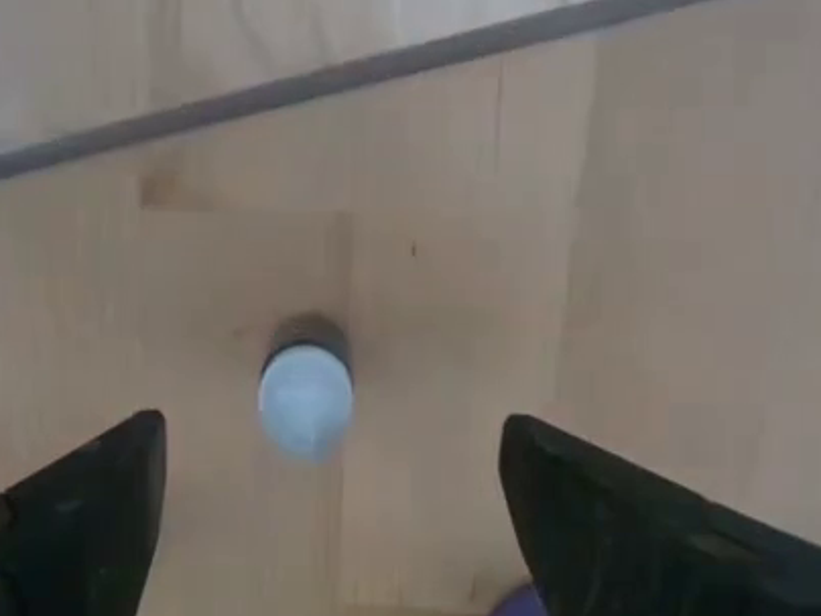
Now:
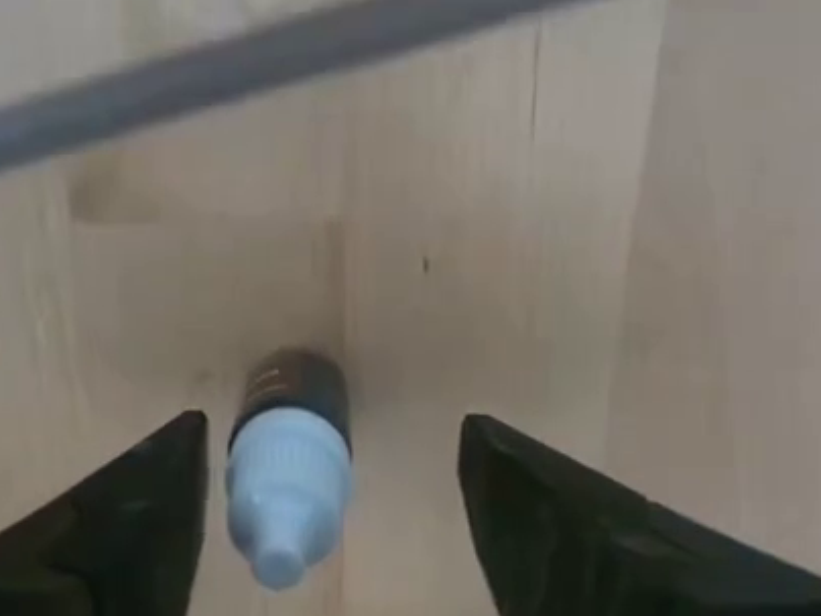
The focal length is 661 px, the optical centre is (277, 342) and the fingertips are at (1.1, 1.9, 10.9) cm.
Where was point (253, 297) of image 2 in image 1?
[278, 272]
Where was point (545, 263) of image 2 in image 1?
[503, 248]
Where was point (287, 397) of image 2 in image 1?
[305, 344]
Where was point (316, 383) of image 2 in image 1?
[327, 336]
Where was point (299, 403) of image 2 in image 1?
[315, 347]
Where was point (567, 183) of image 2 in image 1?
[520, 185]
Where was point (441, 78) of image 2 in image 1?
[427, 101]
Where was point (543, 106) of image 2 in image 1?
[503, 124]
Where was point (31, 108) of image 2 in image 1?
[111, 128]
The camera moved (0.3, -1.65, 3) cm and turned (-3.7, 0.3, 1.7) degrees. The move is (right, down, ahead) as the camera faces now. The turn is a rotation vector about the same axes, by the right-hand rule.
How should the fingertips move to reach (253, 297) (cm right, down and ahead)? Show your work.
In image 1: (278, 272)
Lens distortion: small
Corrected for the turn = (278, 272) rotated by (3.7, -0.3, -1.7) degrees = (272, 229)
Parallax in y = 229 - 297 = -68 px
Pixels from centre = 229 - 342 = -113 px
Depth = (focal length × move down - pixels from centre × move ahead) / parallax = (661 × (-1.65) - (-113) × 3) / (-68) = (-1090.65 - (-339)) / (-68) = -751.65 / (-68) = 11.1 cm
Right of the camera = (x - centre x) × depth / focal length = (253 - 277) × 11.1 / 661 = -0.4 cm
Down from the camera = (y - centre y) × depth / focal length = (297 - 342) × 11.1 / 661 = -0.8 cm
From the fingertips = (right, down, depth) - fingertips = (-0.4, -0.8, 11.1) - (1.1, 1.9, 10.9) = (-1.5, -2.7, 0.2) cm
Would the fingertips close on that exact spot? no
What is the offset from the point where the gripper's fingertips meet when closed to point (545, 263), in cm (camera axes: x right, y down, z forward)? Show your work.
In image 1: (503, 248)
Lens distortion: small
Corrected for the turn = (503, 248) rotated by (3.7, -0.3, -1.7) degrees = (498, 197)
Parallax in y = 197 - 263 = -66 px
Pixels from centre = 197 - 342 = -145 px
Depth = (focal length × move down - pixels from centre × move ahead) / parallax = (661 × (-1.65) - (-145) × 3) / (-66) = (-1090.65 - (-435)) / (-66) = -655.65 / (-66) = 9.9 cm
Right of the camera = (x - centre x) × depth / focal length = (545 - 277) × 9.9 / 661 = 4.0 cm
Down from the camera = (y - centre y) × depth / focal length = (263 - 342) × 9.9 / 661 = -1.2 cm
From the fingertips = (right, down, depth) - fingertips = (4.0, -1.2, 9.9) - (1.1, 1.9, 10.9) = (2.9, -3.1, -1.0) cm
Would the fingertips close on that exact spot? no
